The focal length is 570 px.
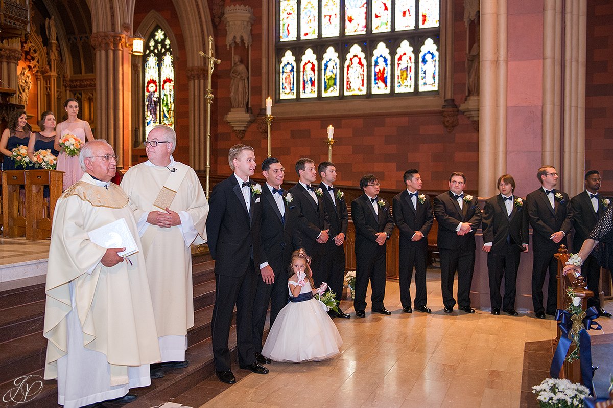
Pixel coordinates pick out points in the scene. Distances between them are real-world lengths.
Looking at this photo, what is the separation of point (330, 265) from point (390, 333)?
115cm

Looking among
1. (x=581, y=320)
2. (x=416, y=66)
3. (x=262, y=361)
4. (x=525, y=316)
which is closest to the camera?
(x=581, y=320)

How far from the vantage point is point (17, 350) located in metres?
3.73

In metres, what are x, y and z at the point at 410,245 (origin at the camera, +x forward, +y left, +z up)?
(6.89, -1.27, -0.50)

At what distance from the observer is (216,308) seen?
14.2ft

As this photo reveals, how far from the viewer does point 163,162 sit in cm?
416

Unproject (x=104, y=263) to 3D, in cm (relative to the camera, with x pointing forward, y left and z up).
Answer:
(340, 121, -36)

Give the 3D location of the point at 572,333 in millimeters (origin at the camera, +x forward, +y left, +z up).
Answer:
(3855, -1806, -875)

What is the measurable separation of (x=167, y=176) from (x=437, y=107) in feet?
29.4

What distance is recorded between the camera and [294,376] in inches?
178

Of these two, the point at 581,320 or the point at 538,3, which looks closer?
the point at 581,320

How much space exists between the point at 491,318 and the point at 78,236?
4850mm

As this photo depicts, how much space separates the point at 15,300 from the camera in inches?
172

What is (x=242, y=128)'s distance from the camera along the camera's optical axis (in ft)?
44.9

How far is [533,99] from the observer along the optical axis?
6.87m

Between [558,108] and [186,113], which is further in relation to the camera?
[186,113]

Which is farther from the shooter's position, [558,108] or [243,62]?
[243,62]

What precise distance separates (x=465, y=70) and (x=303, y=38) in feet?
13.0

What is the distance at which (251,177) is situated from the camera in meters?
14.1

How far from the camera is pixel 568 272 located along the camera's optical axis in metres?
4.14

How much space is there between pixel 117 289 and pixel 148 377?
2.10 ft

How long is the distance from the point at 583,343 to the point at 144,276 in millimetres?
2898

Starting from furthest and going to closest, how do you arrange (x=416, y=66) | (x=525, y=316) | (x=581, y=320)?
(x=416, y=66), (x=525, y=316), (x=581, y=320)
